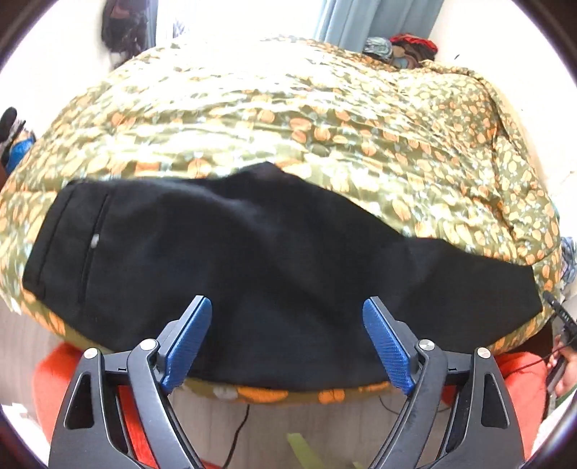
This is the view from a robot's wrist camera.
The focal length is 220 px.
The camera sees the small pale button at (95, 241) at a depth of 16.7 centimetres.
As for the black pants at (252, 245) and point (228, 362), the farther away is the black pants at (252, 245).
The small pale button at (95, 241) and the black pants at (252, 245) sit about 17.4 centimetres from each other.
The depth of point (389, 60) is 151.9 centimetres.
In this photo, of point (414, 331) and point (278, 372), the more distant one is point (414, 331).
